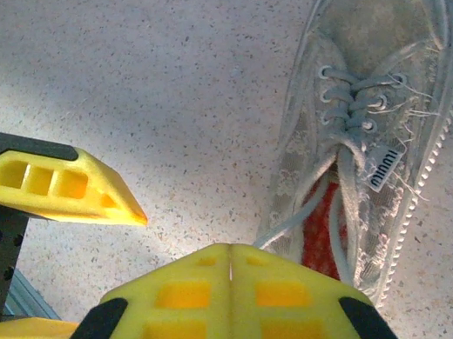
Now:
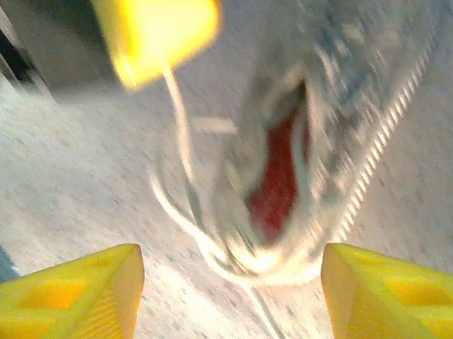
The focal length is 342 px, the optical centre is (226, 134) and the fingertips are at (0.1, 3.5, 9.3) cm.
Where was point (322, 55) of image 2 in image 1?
[351, 145]
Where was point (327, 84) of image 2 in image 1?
[359, 171]
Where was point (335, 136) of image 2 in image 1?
[370, 216]
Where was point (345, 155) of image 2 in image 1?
[380, 233]
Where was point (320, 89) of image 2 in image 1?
[351, 179]
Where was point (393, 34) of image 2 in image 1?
[417, 100]
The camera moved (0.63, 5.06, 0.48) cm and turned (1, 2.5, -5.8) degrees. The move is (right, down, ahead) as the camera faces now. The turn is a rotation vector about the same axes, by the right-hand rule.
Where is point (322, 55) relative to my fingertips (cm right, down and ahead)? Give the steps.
In image 1: (351, 145)
Lens distortion: small
With the camera's turn undone = (351, 145) rotated by (-1, -2.5, 5.8) degrees = (332, 162)
Parallax in y = 162 − 55 = 107 px
Pixels from centre = 162 − 134 = 28 px
Depth = (focal length × move down − pixels from centre × move ahead) ÷ parallax = (342 × 5.06 − 28 × 0.48) ÷ 107 = (1730.52 − 13.44) ÷ 107 = 1717.08 ÷ 107 = 16.0 cm
Right of the camera = (x − centre x) × depth ÷ focal length = (322 − 226) × 16.0 ÷ 342 = 4.5 cm
Down from the camera = (y − centre y) × depth ÷ focal length = (55 − 134) × 16.0 ÷ 342 = -3.7 cm
From the fingertips = (right, down, depth) − fingertips = (4.5, -3.7, 16.0) − (0.1, 3.5, 9.3) = (4.4, -7.2, 6.7) cm
Would closing now pinch that exact spot? no
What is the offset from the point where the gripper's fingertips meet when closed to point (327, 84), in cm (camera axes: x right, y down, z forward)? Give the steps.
In image 1: (359, 171)
Lens distortion: small
With the camera's turn undone = (359, 171) rotated by (-1, -2.5, 5.8) degrees = (338, 189)
Parallax in y = 189 − 84 = 105 px
Pixels from centre = 189 − 134 = 55 px
Depth = (focal length × move down − pixels from centre × move ahead) ÷ parallax = (342 × 5.06 − 55 × 0.48) ÷ 105 = (1730.52 − 26.4) ÷ 105 = 1704.12 ÷ 105 = 16.2 cm
Right of the camera = (x − centre x) × depth ÷ focal length = (327 − 226) × 16.2 ÷ 342 = 4.8 cm
Down from the camera = (y − centre y) × depth ÷ focal length = (84 − 134) × 16.2 ÷ 342 = -2.4 cm
From the fingertips = (right, down, depth) − fingertips = (4.8, -2.4, 16.2) − (0.1, 3.5, 9.3) = (4.7, -5.9, 6.9) cm
Would closing now pinch that exact spot? no
